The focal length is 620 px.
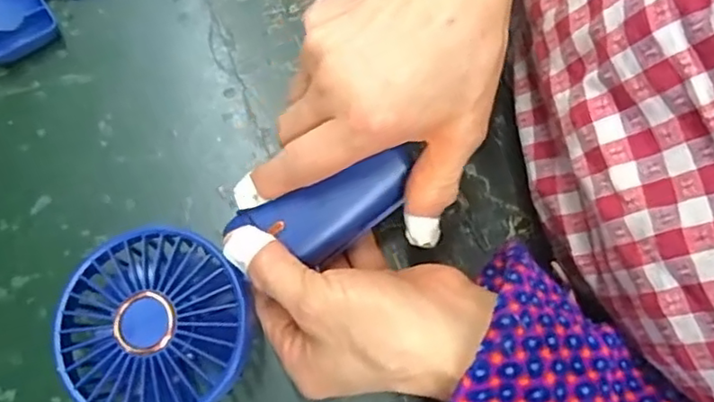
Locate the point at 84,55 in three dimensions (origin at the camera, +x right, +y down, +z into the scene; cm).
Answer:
(-16.3, -8.7, 35.9)

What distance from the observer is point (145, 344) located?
268 mm

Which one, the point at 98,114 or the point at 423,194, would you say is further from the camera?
the point at 98,114

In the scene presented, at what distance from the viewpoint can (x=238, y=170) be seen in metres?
0.342

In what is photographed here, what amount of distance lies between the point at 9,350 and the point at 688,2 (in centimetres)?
33.3

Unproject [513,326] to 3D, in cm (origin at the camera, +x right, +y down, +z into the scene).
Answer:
(5.6, 4.5, 22.9)

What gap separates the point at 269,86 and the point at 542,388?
0.719 ft

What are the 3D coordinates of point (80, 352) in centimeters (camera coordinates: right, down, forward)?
(-12.4, 6.7, 27.3)

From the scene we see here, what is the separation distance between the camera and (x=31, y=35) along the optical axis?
35.2 centimetres

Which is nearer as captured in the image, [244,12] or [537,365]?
[537,365]

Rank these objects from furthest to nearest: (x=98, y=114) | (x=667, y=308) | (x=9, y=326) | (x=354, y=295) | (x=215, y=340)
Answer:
(x=98, y=114) > (x=9, y=326) > (x=215, y=340) > (x=354, y=295) > (x=667, y=308)

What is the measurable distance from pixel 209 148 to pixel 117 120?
5.7 cm

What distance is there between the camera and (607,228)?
0.746ft

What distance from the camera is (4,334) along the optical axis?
1.025ft

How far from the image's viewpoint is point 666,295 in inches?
8.24

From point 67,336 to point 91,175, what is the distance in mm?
101

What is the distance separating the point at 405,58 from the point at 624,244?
10.5 cm

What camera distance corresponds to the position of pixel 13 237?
326 mm

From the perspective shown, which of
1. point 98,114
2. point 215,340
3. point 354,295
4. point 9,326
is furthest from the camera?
point 98,114

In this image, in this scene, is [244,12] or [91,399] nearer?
[91,399]

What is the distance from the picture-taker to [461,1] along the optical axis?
0.241 metres

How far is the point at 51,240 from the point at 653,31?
29.8cm

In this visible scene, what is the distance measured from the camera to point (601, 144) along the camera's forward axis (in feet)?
0.742
